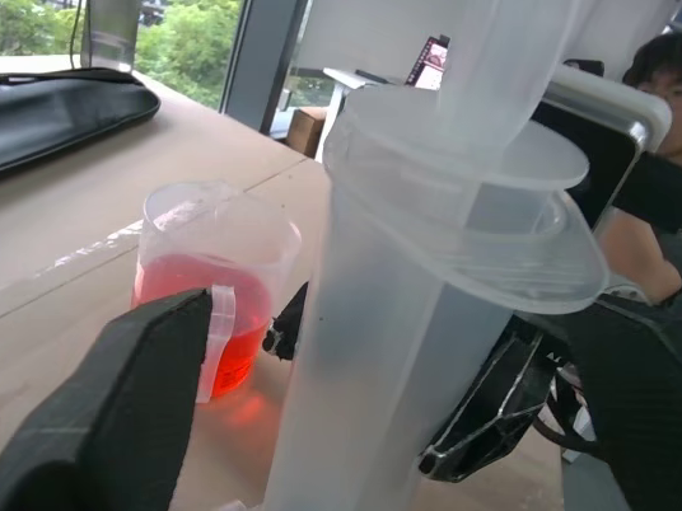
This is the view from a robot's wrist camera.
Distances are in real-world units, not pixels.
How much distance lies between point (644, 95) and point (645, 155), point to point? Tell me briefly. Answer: Close to 16 millimetres.
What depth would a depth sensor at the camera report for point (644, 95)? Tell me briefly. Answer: Somewhere near 140 millimetres.
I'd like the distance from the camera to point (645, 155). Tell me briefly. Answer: The depth is 142 millimetres.
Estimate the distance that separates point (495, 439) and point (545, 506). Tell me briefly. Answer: My estimate is 254 millimetres.
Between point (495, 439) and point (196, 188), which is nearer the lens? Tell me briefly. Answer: It looks like point (495, 439) is nearer.
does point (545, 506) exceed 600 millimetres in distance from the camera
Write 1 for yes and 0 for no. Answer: 0
